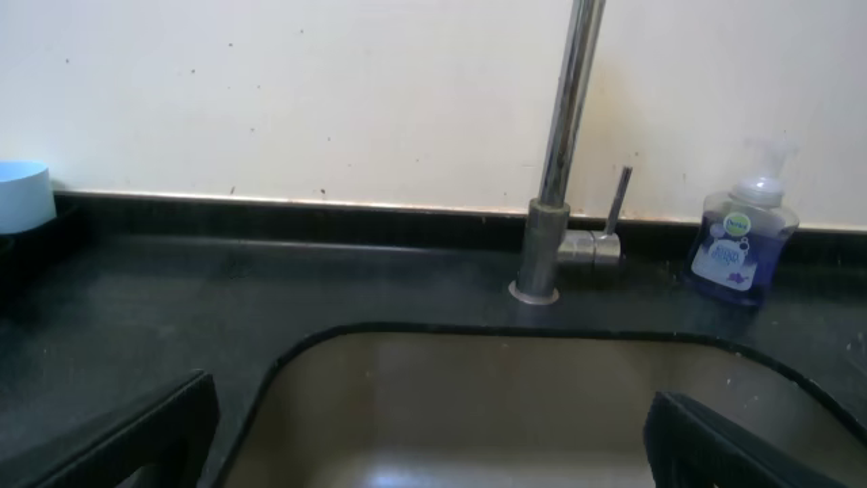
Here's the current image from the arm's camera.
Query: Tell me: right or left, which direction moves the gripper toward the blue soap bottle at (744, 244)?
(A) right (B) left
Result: A
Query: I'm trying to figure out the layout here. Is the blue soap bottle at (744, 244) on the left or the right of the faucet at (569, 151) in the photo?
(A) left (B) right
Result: B
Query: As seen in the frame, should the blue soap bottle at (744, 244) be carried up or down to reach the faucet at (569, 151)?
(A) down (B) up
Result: B
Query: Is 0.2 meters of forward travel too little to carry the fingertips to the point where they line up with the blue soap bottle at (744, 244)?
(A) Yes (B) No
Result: A
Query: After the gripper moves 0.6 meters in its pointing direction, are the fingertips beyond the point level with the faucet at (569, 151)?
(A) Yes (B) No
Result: A
